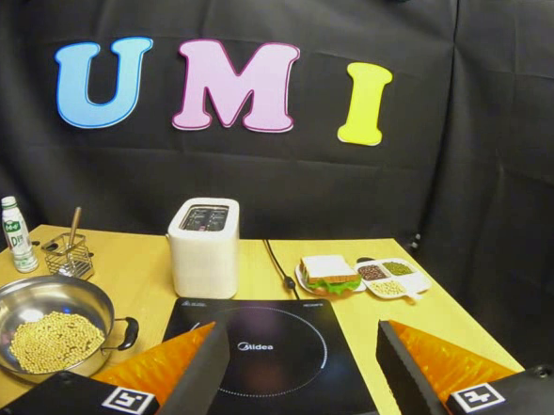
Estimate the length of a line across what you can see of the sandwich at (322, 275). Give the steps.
True size ≈ 11.9 cm
Edge pixels: (301, 275), (358, 275)
Size in the image = 358 − 301 = 57 px
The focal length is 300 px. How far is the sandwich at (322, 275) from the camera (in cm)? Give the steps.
Depth = focal length × true size / size in the image = 300 × 11.9 / 57 = 62.6 cm
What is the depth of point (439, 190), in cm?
107.8
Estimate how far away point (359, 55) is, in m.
0.899
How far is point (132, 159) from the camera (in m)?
0.825
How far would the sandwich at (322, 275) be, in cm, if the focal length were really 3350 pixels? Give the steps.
Depth = focal length × true size / size in the image = 3350 × 11.9 / 57 = 699.4 cm
